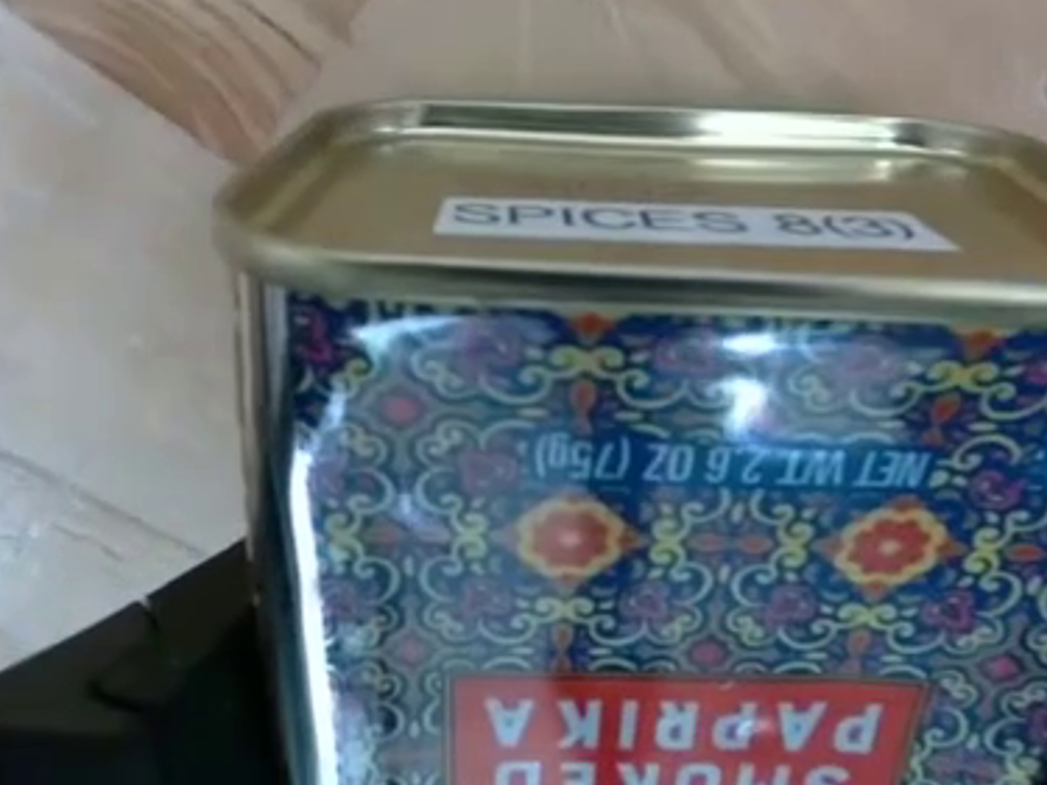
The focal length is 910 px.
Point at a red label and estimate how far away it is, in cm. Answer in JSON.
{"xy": [610, 766], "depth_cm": 6.9}
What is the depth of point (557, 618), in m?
0.064
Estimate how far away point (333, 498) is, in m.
0.060
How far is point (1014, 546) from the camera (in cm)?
6.2
